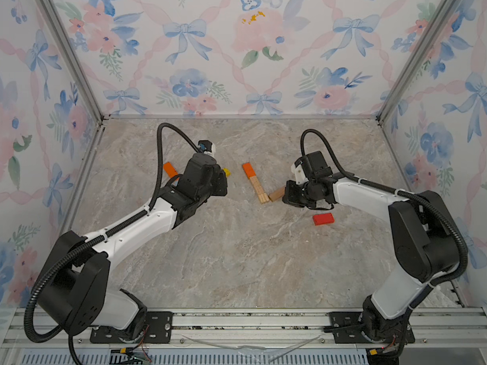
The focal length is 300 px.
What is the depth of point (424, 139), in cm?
102.2
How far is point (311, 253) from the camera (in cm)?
88.4
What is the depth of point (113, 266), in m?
0.466
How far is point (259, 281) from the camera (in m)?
0.834
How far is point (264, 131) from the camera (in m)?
1.194
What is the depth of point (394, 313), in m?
0.622
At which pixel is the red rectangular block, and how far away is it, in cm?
(324, 218), 94.9 cm
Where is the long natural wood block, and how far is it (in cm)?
(260, 191), 100.3 cm
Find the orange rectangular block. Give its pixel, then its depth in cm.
(250, 171), 105.9 cm
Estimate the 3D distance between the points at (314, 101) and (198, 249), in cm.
74.5
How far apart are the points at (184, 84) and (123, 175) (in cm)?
41.3
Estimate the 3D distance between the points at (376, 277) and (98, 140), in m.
1.069
